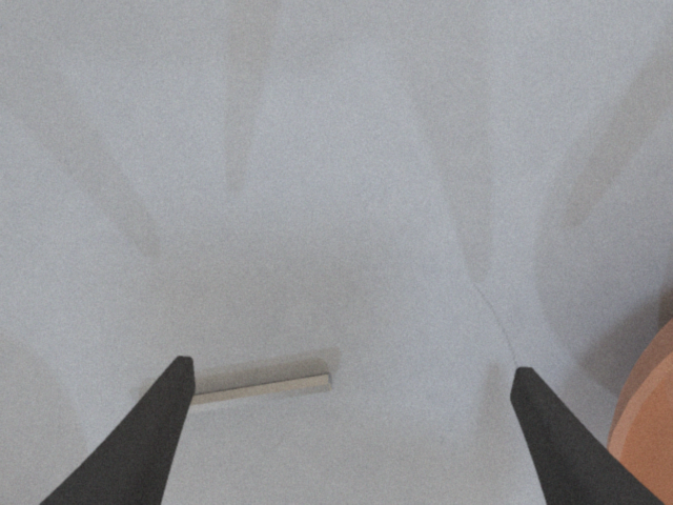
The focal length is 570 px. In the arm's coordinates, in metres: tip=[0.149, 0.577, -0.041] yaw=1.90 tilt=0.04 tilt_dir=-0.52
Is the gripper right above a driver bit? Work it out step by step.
Driver bit: pixel (261, 392)
Going straight down, the gripper lands at: (354, 328)
Gap right in the image ≈ -0.024 m
Gap up in the image ≈ -0.020 m
Image right, in the arm's axes = (cos(yaw), sin(yaw)) = (cos(1.90), sin(1.90)) = (-0.323, 0.946)
Image up, in the arm's axes = (-sin(yaw), cos(yaw)) = (-0.946, -0.323)
Move = gap right × image right + gap up × image up = -0.024 × (-0.323, 0.946) + (-0.020) × (-0.946, -0.323) = (0.027, -0.016) m
Target = tip + move = (0.149, 0.577) + (0.027, -0.016) = (0.176, 0.561) m
Length of the move = √(0.027² + (-0.016)²) = 0.031 m
Lined up (within 0.02 m)? 0.031 ≥ 0.02, so no
